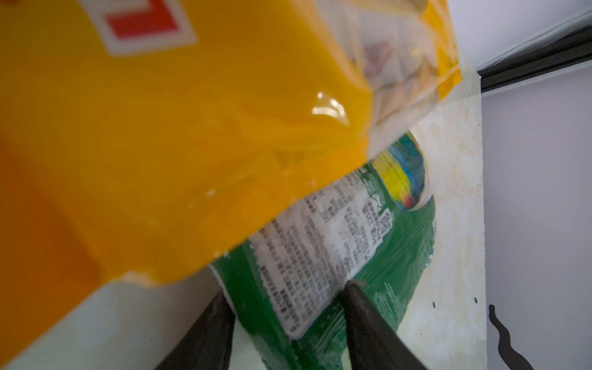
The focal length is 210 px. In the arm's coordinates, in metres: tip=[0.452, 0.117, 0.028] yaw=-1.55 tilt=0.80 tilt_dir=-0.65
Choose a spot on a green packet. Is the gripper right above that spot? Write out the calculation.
Green packet: pixel (348, 234)
Where the gripper would land: (284, 293)
Error right in the image ≈ 0.022 m
Error up in the image ≈ 0.026 m
Image right, in the arm's axes = (cos(yaw), sin(yaw)) = (cos(-1.55), sin(-1.55)) = (0.021, -1.000)
Image up, in the arm's axes = (-sin(yaw), cos(yaw)) = (1.000, 0.021)
Move = error right × image right + error up × image up = 0.022 × (0.021, -1.000) + 0.026 × (1.000, 0.021) = (0.026, -0.021) m
Target = tip + move = (0.452, 0.117) + (0.026, -0.021) = (0.478, 0.096) m
Distance to move = √(0.026² + (-0.021)²) = 0.033 m
Lined up (within 0.02 m)? 0.033 ≥ 0.02, so no
